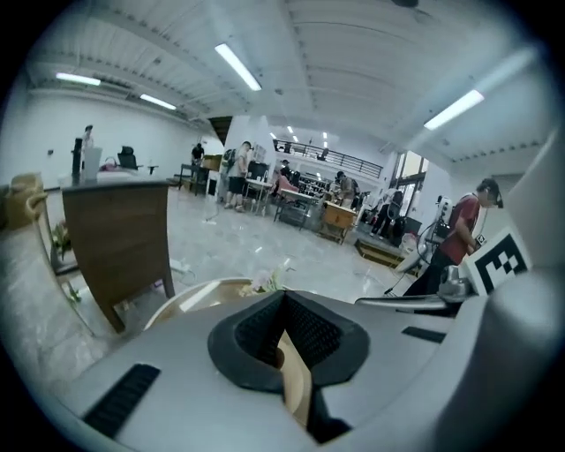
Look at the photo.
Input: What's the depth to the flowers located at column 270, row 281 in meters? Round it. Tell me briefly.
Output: 0.5 m or so.
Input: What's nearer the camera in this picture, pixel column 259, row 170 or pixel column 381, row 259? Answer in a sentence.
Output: Pixel column 381, row 259 is closer.
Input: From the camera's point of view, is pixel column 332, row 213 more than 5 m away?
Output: No
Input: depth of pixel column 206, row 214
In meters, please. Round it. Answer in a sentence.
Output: The depth is 2.3 m.
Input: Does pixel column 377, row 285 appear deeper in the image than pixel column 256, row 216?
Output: No
